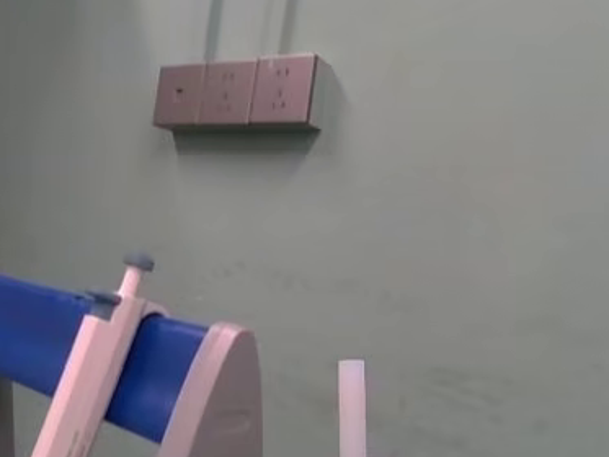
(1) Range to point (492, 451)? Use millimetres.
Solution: Roughly 640mm.
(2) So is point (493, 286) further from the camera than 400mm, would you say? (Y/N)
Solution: Y
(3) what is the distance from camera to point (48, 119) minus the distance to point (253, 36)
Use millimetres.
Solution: It's 222mm farther away.
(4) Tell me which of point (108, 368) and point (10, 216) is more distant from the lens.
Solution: Farther: point (10, 216)
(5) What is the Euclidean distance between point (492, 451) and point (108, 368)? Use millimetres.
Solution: About 432mm.
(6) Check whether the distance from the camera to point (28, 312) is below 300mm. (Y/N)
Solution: N
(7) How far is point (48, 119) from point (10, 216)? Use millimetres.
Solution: Approximately 182mm.
